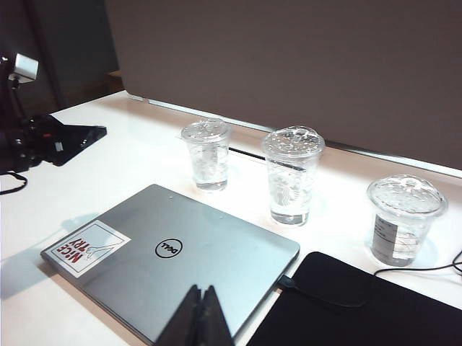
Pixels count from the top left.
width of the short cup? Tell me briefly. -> The breadth of the short cup is about 87 millimeters.
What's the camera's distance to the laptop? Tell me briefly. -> The camera sees the laptop at a depth of 480 millimeters.
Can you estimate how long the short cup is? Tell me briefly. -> A ruler laid along the short cup would read about 123 millimeters.
